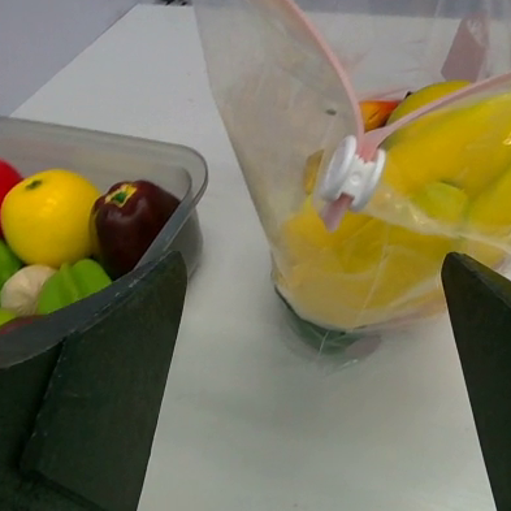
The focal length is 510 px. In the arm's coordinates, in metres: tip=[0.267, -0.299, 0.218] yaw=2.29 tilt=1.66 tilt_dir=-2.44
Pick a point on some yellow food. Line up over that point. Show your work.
Yellow food: pixel (44, 212)
Where the gripper would land: (369, 489)
Error right in the image ≈ -0.233 m
Error up in the image ≈ 0.177 m
Image right, in the arm's axes = (cos(yaw), sin(yaw)) = (cos(2.29), sin(2.29)) = (-0.659, 0.752)
Image up, in the arm's axes = (-sin(yaw), cos(yaw)) = (-0.752, -0.659)
Move = error right · image right + error up · image up = -0.233 · (-0.659, 0.752) + 0.177 · (-0.752, -0.659) = (0.020, -0.292) m
Goal = tip + move = (0.267, -0.299) + (0.020, -0.292) = (0.287, -0.591) m
Distance to move = √(0.020² + (-0.292)²) = 0.293 m
Lined up before moving (within 0.02 m)? 0.293 ≥ 0.02, so no
